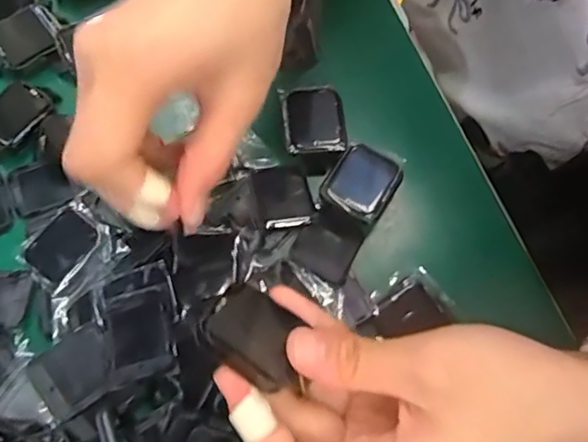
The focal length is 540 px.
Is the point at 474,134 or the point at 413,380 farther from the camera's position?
the point at 474,134

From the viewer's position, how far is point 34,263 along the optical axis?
289 mm

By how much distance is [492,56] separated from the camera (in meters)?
0.313

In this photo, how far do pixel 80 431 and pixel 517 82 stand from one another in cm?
28.2

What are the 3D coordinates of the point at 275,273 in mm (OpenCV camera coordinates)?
(-10, 28, 285)

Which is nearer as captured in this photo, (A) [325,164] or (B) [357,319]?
(B) [357,319]

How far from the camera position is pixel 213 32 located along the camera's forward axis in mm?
187

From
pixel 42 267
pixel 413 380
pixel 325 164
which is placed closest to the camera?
pixel 413 380

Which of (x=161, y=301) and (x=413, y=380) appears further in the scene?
(x=161, y=301)

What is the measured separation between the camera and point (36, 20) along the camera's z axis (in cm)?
33.1

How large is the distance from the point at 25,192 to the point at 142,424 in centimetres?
15.0

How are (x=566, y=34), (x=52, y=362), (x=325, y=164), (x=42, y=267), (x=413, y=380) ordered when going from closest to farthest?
(x=413, y=380)
(x=566, y=34)
(x=52, y=362)
(x=42, y=267)
(x=325, y=164)

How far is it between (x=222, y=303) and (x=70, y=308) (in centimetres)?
11.4

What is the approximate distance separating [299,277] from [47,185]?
0.158 meters

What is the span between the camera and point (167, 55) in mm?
181

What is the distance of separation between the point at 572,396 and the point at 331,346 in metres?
0.085

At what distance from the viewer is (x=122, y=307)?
0.267m

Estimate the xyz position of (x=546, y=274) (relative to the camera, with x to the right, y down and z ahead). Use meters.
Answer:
(0.129, 0.027, 0.275)

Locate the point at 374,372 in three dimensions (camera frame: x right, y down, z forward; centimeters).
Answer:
(2.9, 5.4, 19.2)

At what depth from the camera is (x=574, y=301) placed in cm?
26.0

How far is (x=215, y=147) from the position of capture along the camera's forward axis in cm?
21.1

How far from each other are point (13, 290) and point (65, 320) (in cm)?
3.3

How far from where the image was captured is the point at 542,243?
0.938ft
